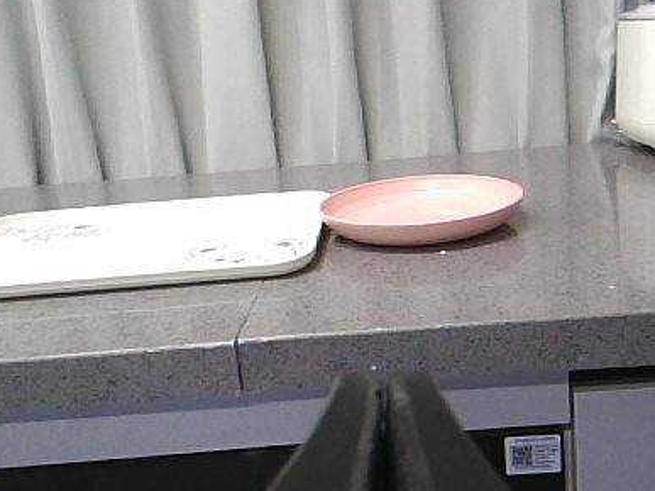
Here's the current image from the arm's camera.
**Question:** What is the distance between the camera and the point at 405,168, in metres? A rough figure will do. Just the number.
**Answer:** 1.10

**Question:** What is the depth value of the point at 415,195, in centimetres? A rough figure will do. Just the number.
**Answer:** 87

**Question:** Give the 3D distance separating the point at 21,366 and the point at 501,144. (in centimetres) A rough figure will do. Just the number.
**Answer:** 77

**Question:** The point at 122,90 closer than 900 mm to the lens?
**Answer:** no

